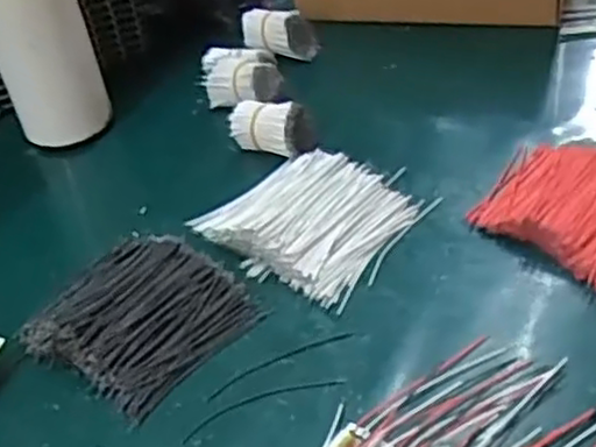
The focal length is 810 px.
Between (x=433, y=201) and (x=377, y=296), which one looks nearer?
(x=377, y=296)

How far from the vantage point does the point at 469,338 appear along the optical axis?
1.307ft

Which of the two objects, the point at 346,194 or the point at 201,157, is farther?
the point at 201,157

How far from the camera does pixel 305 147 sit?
0.52 meters

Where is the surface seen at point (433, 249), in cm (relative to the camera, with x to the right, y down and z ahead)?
(7.6, 1.5, 45.2)

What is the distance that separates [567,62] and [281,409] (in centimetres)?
34.3

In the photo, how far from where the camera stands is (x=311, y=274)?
0.44 metres

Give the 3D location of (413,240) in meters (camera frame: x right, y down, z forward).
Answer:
(0.066, 0.010, 0.459)

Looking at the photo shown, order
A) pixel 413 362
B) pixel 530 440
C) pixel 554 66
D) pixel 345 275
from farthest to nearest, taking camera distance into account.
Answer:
pixel 554 66 > pixel 345 275 > pixel 413 362 > pixel 530 440

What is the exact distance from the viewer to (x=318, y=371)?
0.40 m

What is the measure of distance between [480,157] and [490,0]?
0.15 meters

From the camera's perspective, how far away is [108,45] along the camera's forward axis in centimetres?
62.0

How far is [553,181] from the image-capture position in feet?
1.52

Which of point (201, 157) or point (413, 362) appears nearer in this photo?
point (413, 362)

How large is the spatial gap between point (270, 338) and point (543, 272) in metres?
0.15

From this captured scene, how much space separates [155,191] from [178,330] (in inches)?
6.95

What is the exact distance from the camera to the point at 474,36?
0.62 meters

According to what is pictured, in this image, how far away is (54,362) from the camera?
422mm

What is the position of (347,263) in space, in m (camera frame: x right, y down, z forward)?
(0.027, 0.022, 0.446)

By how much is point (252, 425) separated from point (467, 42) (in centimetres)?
36.5

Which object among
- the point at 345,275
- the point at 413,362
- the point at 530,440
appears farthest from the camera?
the point at 345,275

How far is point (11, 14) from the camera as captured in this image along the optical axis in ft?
1.67

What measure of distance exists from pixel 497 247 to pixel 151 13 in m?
0.40
